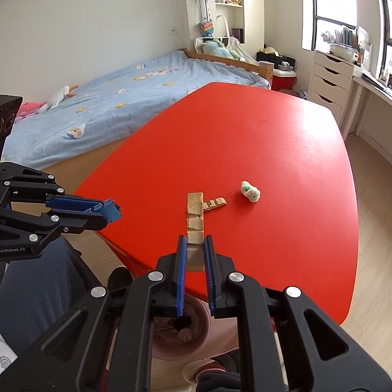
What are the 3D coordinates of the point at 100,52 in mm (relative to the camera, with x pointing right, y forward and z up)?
(-836, 1102, 1263)

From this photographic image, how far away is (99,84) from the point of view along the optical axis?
116.1 cm

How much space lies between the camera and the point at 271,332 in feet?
0.155

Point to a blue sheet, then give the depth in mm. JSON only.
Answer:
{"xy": [121, 88], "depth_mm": 986}

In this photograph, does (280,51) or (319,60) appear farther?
(280,51)

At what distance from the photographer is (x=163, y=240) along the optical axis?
0.808 feet

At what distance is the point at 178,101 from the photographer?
548mm

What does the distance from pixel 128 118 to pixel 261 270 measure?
69.3 cm

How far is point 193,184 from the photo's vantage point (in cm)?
31.0

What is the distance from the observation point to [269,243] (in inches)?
9.12

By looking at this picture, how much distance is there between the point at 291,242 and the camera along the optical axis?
228mm

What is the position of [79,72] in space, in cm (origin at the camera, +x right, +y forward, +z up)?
(-102.0, 112.9, 109.4)

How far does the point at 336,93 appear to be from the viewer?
35.74 inches

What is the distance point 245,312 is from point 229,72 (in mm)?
1183

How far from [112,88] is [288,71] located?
70.59 inches

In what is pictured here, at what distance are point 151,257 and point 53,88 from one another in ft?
5.920

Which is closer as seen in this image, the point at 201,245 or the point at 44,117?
the point at 201,245

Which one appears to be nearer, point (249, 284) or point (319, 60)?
point (249, 284)
